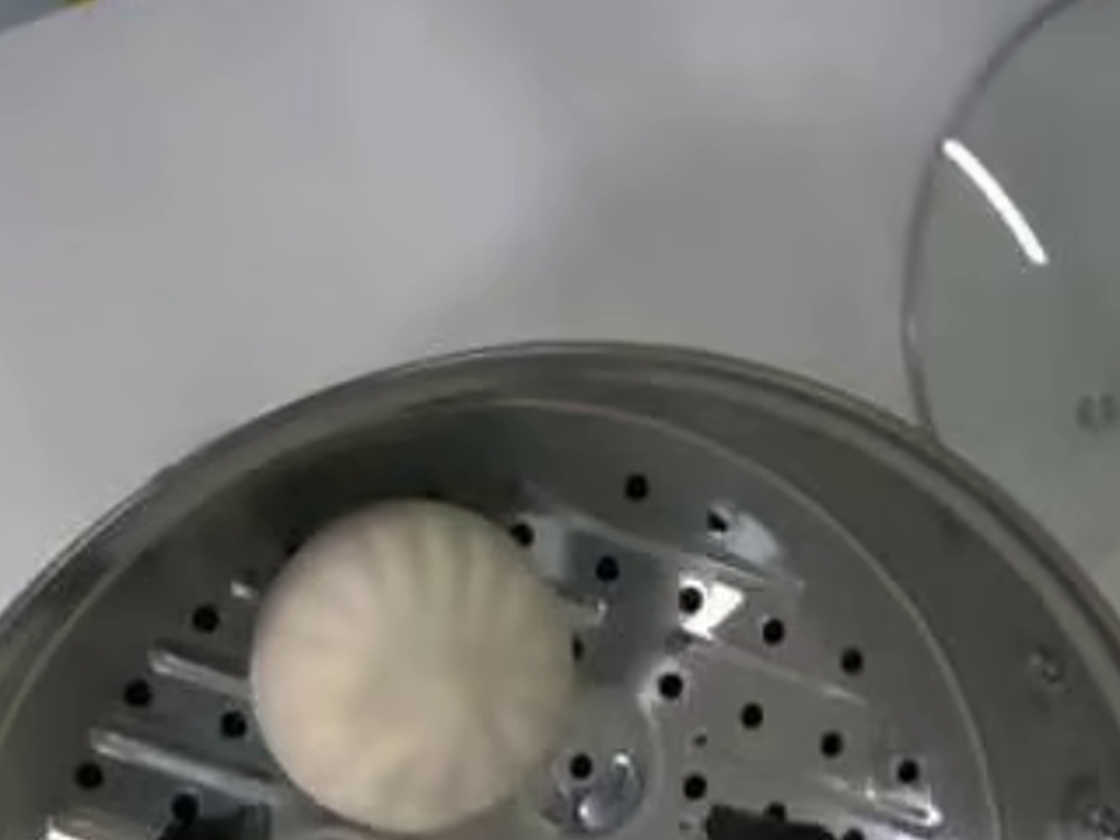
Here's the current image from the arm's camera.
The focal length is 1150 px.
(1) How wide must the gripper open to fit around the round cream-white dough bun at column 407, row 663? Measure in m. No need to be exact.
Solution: roughly 0.07 metres
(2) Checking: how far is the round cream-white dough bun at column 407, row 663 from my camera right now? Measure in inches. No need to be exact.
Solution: roughly 10 inches
